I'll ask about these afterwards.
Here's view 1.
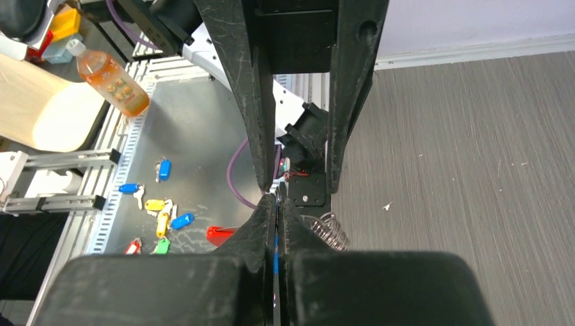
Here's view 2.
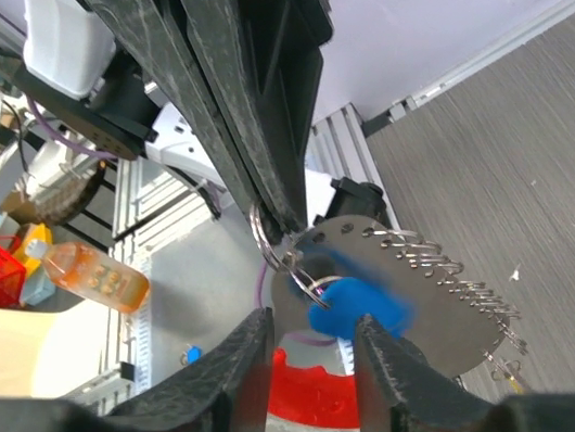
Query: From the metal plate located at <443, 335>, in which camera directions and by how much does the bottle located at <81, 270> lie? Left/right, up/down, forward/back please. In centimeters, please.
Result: left by 42 / up by 1 / forward by 59
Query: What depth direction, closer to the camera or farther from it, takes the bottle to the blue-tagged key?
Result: closer
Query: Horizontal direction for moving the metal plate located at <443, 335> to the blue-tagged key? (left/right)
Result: left
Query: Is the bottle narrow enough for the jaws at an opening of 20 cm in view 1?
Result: Yes
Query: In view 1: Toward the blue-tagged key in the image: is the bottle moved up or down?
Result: down
